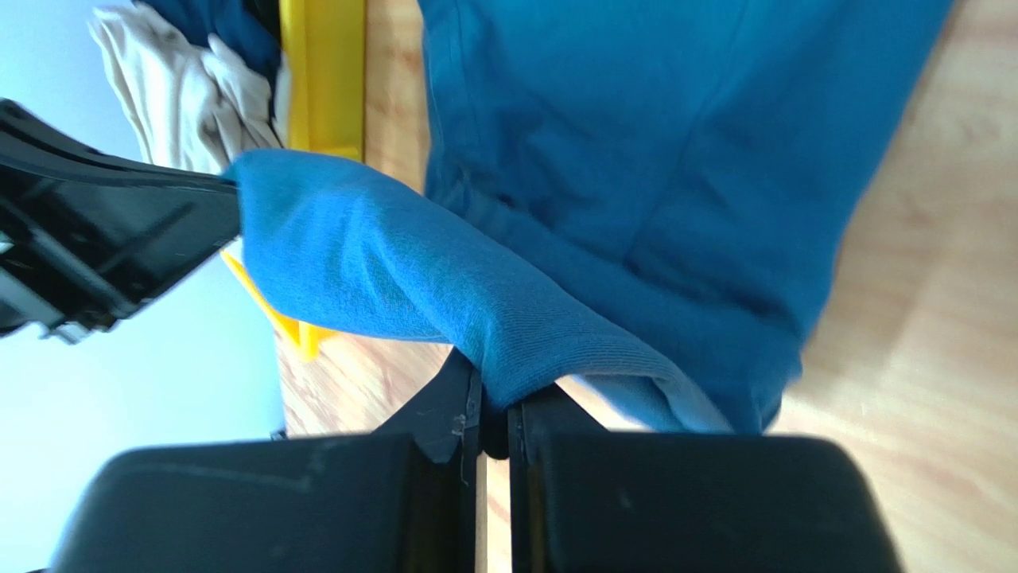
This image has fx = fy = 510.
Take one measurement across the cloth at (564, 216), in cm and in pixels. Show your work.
True span ≈ 21.7 cm
Edges: (243, 216), (848, 216)
Span in the image = 848 - 243 = 605 px
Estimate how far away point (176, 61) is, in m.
0.355
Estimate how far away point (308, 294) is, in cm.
17.4
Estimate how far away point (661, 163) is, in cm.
21.2
